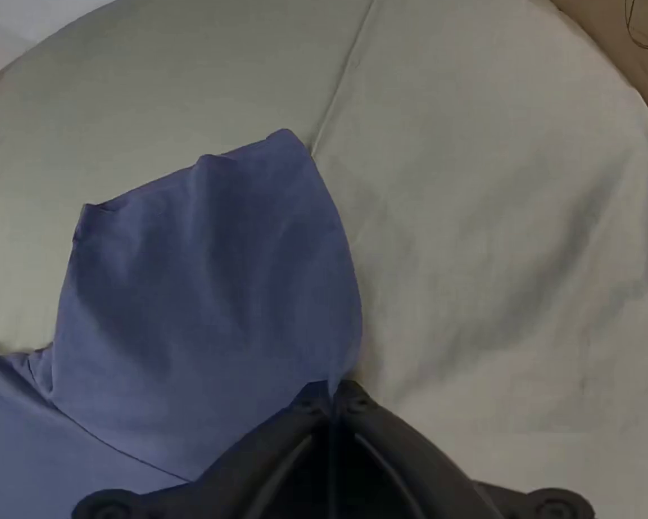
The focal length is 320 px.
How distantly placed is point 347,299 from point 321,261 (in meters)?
0.021

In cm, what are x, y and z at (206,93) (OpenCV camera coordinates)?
(-9.7, -13.5, 22.8)

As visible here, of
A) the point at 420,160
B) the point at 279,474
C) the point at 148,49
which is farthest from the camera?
the point at 148,49

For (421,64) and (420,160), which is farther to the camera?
(421,64)

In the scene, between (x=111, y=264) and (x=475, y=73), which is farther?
(x=475, y=73)

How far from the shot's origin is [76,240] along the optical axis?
0.161 m

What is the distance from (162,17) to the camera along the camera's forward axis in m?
0.340

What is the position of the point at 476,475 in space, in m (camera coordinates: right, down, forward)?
(0.067, 0.096, 0.110)

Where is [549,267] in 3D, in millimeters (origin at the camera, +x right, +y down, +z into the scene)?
(123, 5, 146)

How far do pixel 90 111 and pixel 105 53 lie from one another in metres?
0.163

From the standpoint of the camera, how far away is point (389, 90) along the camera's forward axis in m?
0.210

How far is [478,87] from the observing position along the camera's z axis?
209mm

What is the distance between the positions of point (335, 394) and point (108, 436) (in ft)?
0.414

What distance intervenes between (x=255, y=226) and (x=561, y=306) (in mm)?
164

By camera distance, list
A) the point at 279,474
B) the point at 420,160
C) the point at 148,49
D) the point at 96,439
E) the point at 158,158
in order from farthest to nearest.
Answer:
1. the point at 148,49
2. the point at 158,158
3. the point at 420,160
4. the point at 96,439
5. the point at 279,474

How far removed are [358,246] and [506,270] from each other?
0.257 ft

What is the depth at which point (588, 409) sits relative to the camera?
0.113 m

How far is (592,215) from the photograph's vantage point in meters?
0.156

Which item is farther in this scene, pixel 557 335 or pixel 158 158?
pixel 158 158

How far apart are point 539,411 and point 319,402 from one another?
4.35 inches

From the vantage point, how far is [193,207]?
15.6 centimetres

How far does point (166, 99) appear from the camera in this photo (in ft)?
0.763

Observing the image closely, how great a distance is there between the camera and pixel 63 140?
0.769 ft
